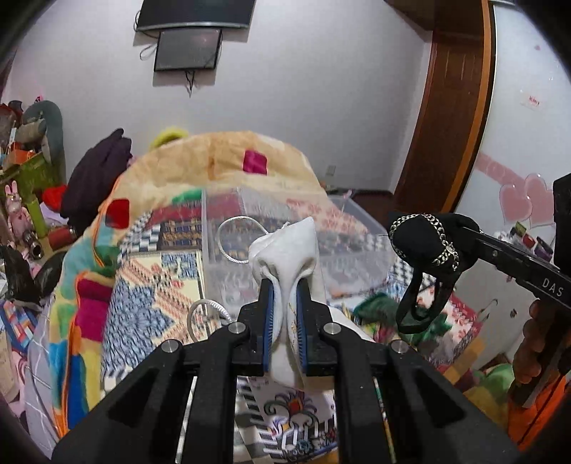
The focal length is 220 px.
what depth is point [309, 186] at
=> 78 cm
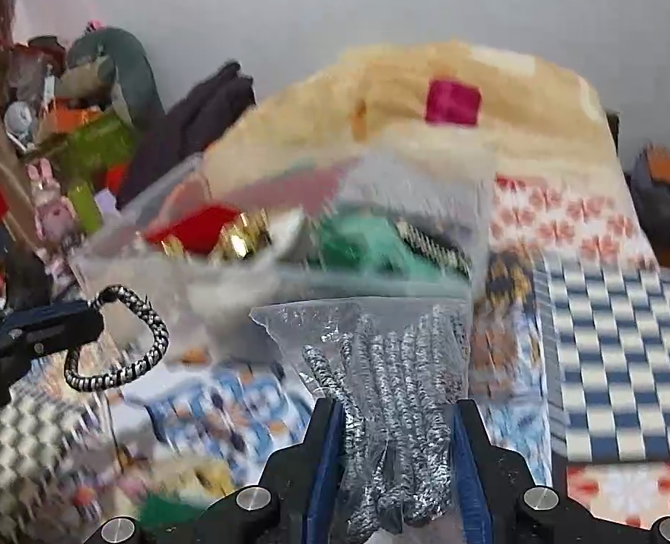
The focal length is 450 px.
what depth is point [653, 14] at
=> 101 cm
